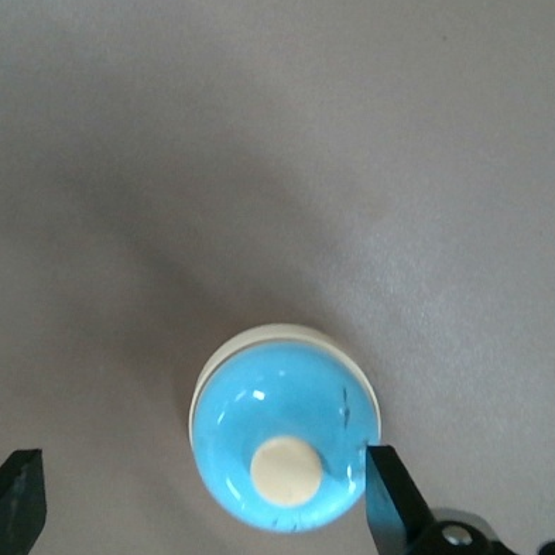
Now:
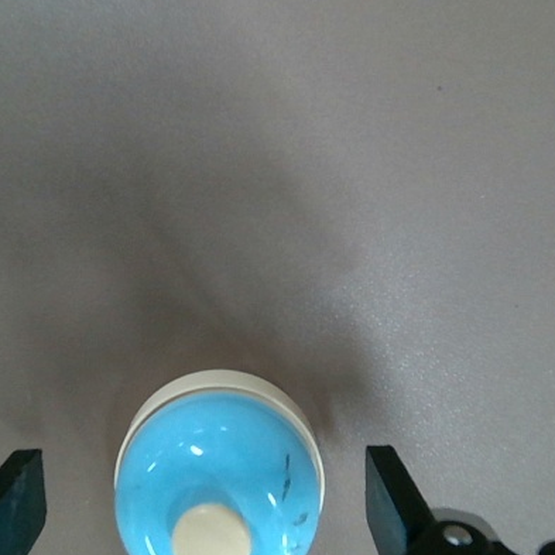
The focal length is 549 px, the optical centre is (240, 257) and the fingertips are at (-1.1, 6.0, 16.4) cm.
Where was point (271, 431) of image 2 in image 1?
[325, 370]
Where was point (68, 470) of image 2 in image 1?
[146, 430]
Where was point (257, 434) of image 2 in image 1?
[313, 374]
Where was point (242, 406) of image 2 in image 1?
[295, 352]
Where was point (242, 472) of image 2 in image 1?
[304, 407]
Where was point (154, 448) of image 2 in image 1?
[221, 399]
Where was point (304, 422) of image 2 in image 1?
[353, 360]
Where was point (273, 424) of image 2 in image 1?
[325, 364]
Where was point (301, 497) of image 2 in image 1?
[361, 424]
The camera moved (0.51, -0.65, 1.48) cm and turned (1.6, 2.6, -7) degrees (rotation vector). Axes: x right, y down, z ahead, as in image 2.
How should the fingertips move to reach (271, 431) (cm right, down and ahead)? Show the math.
Match in image 1: (325, 370)
Lens distortion: small
Corrected for the turn = (325, 370) rotated by (-1.6, -2.6, 7) degrees = (285, 393)
Disparity in y = 393 - 431 = -38 px
Pixels from centre = 393 - 257 = 136 px
Depth = (focal length * move down - pixels from centre * move ahead) / disparity = (549 * (-0.65) - 136 * 1.48) / (-38) = (-356.85 - 201.28) / (-38) = -558.13 / (-38) = 14.7 cm
Right of the camera = (x - centre x) * depth / focal length = (271 - 240) * 14.7 / 549 = 0.8 cm
Down from the camera = (y - centre y) * depth / focal length = (431 - 257) * 14.7 / 549 = 4.7 cm
Offset = (right, down, depth) - fingertips = (0.8, 4.7, 14.7) - (-1.1, 6.0, 16.4) = (1.9, -1.3, -1.7) cm
Is that point where the fingertips would close? maybe
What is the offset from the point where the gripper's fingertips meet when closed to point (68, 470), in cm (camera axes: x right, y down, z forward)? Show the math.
Match in image 1: (146, 430)
Lens distortion: small
Corrected for the turn = (146, 430) rotated by (-1.6, -2.6, 7) degrees = (97, 434)
Disparity in y = 434 - 470 = -36 px
Pixels from centre = 434 - 257 = 177 px
Depth = (focal length * move down - pixels from centre * move ahead) / disparity = (549 * (-0.65) - 177 * 1.48) / (-36) = (-356.85 - 261.96) / (-36) = -618.81 / (-36) = 17.2 cm
Right of the camera = (x - centre x) * depth / focal length = (68 - 240) * 17.2 / 549 = -5.4 cm
Down from the camera = (y - centre y) * depth / focal length = (470 - 257) * 17.2 / 549 = 6.7 cm
Offset = (right, down, depth) - fingertips = (-5.4, 6.7, 17.2) - (-1.1, 6.0, 16.4) = (-4.3, 0.7, 0.8) cm
Is that point where the fingertips would close? maybe
